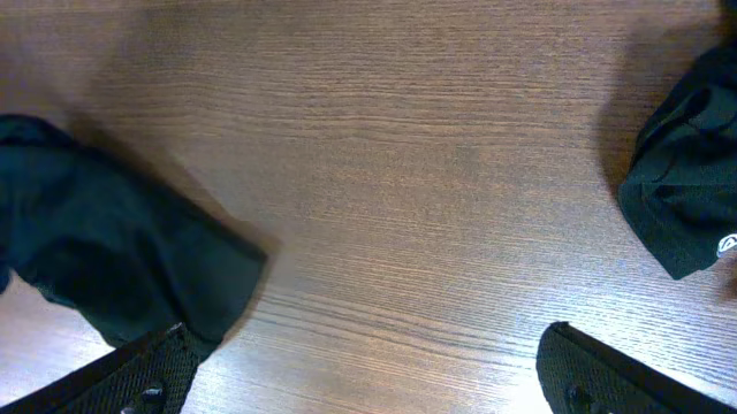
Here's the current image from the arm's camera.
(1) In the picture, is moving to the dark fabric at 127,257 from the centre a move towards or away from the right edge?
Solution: Away from.
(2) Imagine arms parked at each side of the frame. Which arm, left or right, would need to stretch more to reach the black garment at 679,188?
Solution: Left.
